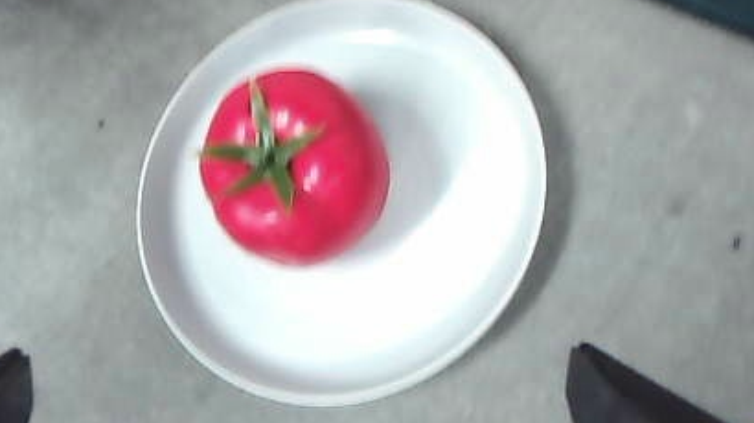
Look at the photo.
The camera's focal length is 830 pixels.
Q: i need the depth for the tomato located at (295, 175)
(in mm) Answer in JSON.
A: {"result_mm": 315}
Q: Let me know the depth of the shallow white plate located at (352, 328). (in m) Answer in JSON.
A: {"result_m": 0.351}
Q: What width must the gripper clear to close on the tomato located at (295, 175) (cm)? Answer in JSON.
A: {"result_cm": 7.1}
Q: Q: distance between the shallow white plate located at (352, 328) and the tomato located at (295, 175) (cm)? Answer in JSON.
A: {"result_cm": 7.8}
